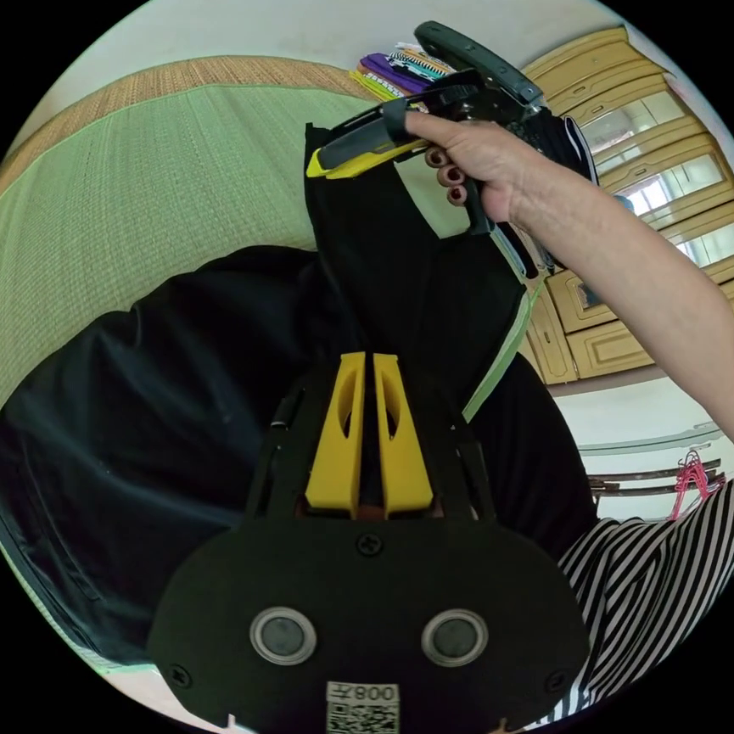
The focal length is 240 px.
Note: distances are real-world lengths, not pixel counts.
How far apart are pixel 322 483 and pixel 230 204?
23.1 cm

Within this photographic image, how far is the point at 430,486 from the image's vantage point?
6.7cm

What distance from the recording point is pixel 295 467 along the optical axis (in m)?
0.071

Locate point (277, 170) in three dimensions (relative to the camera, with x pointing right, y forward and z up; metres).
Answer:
(-0.098, 0.195, 0.211)

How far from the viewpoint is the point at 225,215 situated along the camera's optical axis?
0.160 metres

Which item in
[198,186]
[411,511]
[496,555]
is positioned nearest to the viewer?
[496,555]

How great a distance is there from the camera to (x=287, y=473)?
0.069 metres

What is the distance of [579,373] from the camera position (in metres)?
1.226

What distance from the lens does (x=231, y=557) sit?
0.137ft

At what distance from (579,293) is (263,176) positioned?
5.110 ft

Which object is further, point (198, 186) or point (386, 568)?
point (198, 186)

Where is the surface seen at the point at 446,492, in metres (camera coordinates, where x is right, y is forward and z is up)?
(0.024, 0.064, -0.038)

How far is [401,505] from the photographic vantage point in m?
0.062

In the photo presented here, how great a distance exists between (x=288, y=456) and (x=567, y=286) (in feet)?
5.244

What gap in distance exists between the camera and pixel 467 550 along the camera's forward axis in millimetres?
44

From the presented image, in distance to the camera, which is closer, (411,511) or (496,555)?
(496,555)

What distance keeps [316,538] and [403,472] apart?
0.109ft

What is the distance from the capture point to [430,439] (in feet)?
0.261

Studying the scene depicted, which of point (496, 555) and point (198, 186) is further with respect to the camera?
point (198, 186)

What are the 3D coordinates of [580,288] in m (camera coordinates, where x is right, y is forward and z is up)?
(1.198, 0.967, 0.441)

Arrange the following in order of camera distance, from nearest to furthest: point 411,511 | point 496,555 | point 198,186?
point 496,555, point 411,511, point 198,186

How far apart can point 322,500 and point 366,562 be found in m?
0.023

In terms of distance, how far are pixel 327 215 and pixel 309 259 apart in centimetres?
5.7
